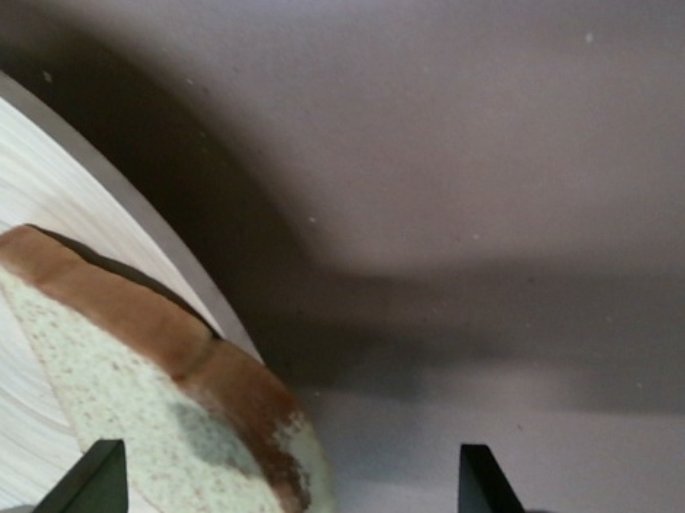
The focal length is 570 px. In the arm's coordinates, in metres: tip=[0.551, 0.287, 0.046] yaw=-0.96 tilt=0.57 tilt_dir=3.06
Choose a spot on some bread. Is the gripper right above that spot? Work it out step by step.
Bread: pixel (225, 455)
Going straight down, the gripper lands at: (297, 455)
Offset right in the image: about -0.015 m
Offset up in the image: about 0.010 m
Image right, in the arm's axes = (cos(yaw), sin(yaw)) = (cos(-0.96), sin(-0.96)) = (0.574, -0.819)
Image up, in the arm's axes = (-sin(yaw), cos(yaw)) = (0.819, 0.574)
Move = offset right * image right + offset up * image up = -0.015 * (0.574, -0.819) + 0.010 * (0.819, 0.574) = (0.000, 0.018) m
New position = tip + move = (0.551, 0.287) + (0.000, 0.018) = (0.551, 0.305) m
Length of the move = sqrt(0.000^2 + 0.018^2) = 0.018 m
Lined up (within 0.02 m)? 0.018 < 0.02, so yes
